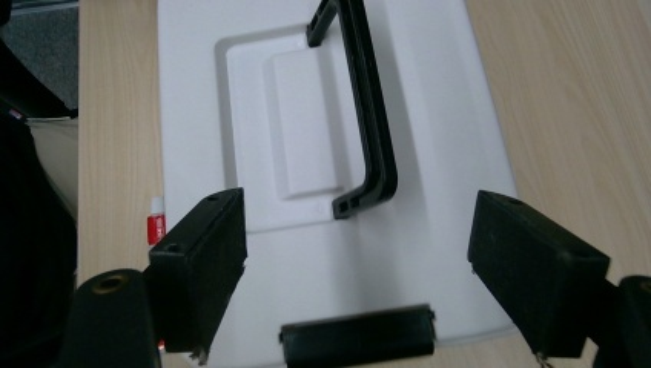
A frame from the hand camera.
Query: The point at (608, 201): less than 20cm from camera? True or false?
Result: false
Query: The point at (229, 233) and the point at (375, 316): which is further from the camera?
Result: The point at (375, 316), it's more distant.
Query: Calculate the distance from the black handle @ (366, 115) to the point at (114, 261). I need it in centimetres. Round it.
Result: They're about 30cm apart.
Query: Please tell me the depth of the black latch @ (356, 342) as seen from the camera. I need it in centimetres. Round it.
Result: Maybe 15cm.
Query: Is the point at (320, 163) nearer than 7.4cm to the camera or not? True or false?
Result: false
Query: Camera distance of the point at (240, 325) (centimetres)? Round it.
Result: Maybe 15cm.
Query: Less than 20cm between the lens and the black handle @ (366, 115)? True or false?
Result: true
